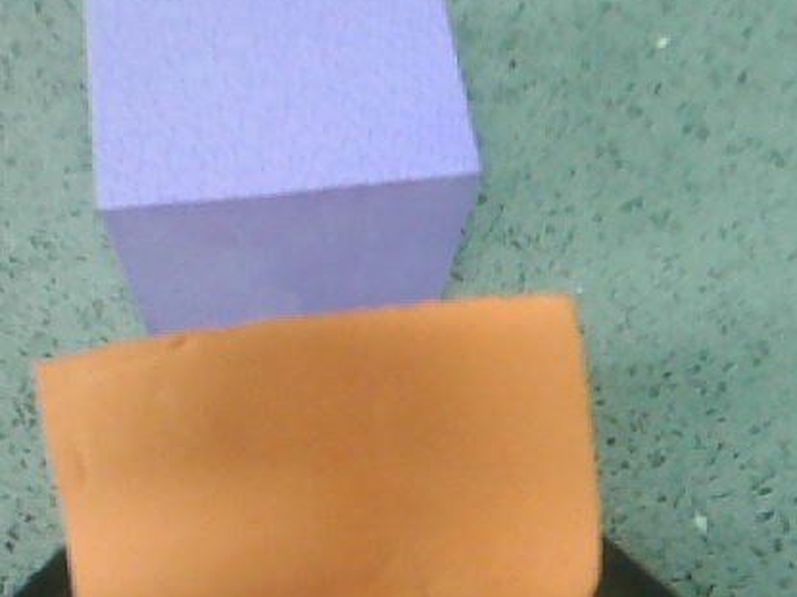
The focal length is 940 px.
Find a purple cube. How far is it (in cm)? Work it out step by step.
Location: (289, 156)
Edge pixels: (95, 146), (466, 117)
Size in the image = √((466 - 95)² + (146 - 117)²) = 372 px
True size ≈ 5.8 cm
Distance = focal length × true size / size in the image = 940 × 5.8 / 372 = 14.7 cm
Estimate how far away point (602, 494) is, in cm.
19.2
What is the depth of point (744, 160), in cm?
21.9
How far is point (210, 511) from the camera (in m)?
0.094
